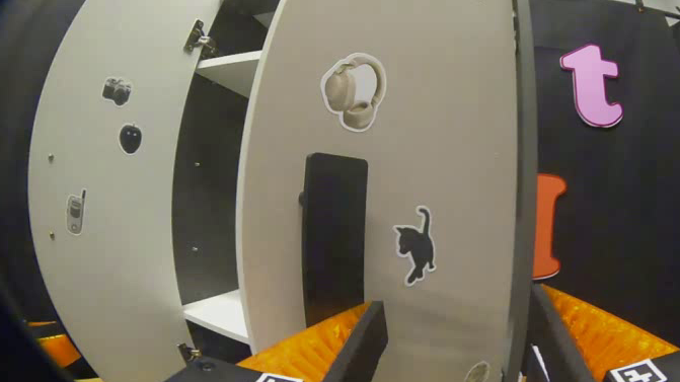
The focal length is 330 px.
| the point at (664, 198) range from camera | 53 centimeters |
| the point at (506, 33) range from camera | 27 centimeters |
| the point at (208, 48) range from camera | 48 centimeters |
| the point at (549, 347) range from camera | 9 centimeters |
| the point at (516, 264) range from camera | 27 centimeters |
